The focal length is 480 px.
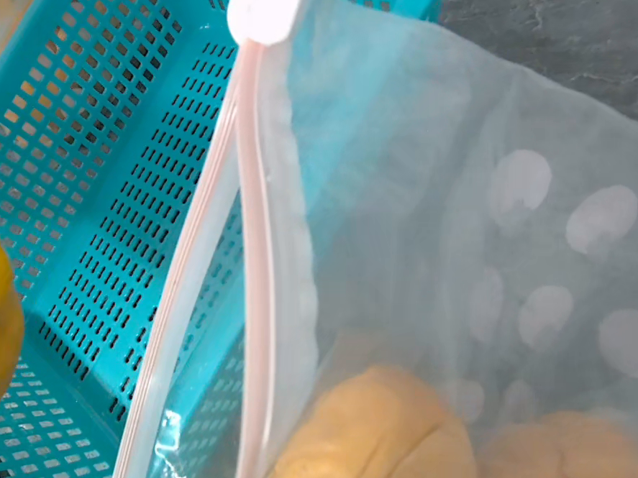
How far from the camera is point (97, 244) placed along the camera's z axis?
34.5 centimetres

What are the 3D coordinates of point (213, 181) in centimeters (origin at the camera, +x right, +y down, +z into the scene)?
(-2.4, -1.2, 10.5)

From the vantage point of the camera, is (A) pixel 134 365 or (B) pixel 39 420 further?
(A) pixel 134 365

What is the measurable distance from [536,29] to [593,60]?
1.33 inches

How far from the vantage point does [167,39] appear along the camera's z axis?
0.375 m

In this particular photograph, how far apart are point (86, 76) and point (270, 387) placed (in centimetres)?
32.9

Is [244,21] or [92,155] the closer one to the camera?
[244,21]

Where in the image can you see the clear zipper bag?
(513,219)

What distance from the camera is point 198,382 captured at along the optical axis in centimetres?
16.5

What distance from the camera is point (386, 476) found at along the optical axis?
0.453ft

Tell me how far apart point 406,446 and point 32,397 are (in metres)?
0.251

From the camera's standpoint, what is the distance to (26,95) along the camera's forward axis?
1.003 ft

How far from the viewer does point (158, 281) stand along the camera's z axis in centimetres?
31.6

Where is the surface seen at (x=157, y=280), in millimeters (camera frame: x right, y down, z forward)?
(-113, 27, 317)

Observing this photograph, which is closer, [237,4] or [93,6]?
[237,4]

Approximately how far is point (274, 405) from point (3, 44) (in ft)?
1.114

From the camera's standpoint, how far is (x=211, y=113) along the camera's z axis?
350 mm

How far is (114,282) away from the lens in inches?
12.93
